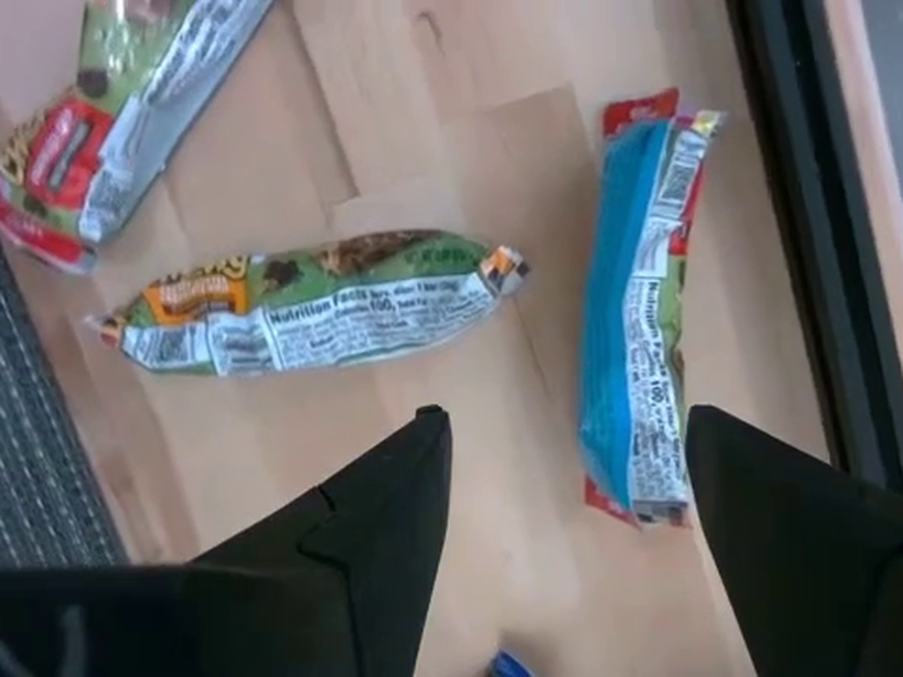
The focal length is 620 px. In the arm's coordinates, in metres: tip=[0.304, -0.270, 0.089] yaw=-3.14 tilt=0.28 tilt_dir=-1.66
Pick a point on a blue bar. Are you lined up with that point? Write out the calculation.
Blue bar: pixel (636, 309)
Where the gripper would land: (551, 369)
Offset right in the picture ≈ 0.023 m
Offset up in the picture ≈ 0.021 m
Picture right, in the arm's axes = (cos(yaw), sin(yaw)) = (cos(-3.14), sin(-3.14)) = (-1.000, -0.002)
Picture up, in the arm's axes = (-sin(yaw), cos(yaw)) = (0.002, -1.000)
Move = offset right × picture right + offset up × picture up = 0.023 × (-1.000, -0.002) + 0.021 × (0.002, -1.000) = (-0.023, -0.021) m
Target = tip + move = (0.304, -0.270) + (-0.023, -0.021) = (0.281, -0.291) m
Length of the move = √((-0.023)² + (-0.021)²) = 0.031 m
Lined up (within 0.02 m)? 0.031 ≥ 0.02, so no
